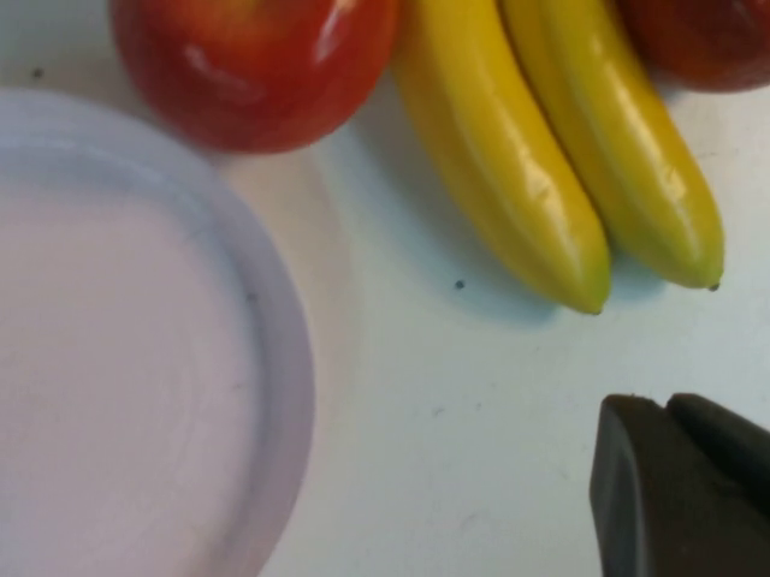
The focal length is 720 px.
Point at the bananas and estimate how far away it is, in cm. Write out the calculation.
Position in the image: (542, 180)
Endpoints: (445, 183), (552, 132)
Span in pixels = √((552 - 445)² + (183 - 132)²) = 119 px
Actual span ≈ 3.8 cm
Distance = focal length × actual span / span in pixels = 720 × 3.8 / 119 = 23.0 cm
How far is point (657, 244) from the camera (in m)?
0.244
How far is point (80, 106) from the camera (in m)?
0.235
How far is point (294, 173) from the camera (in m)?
0.257
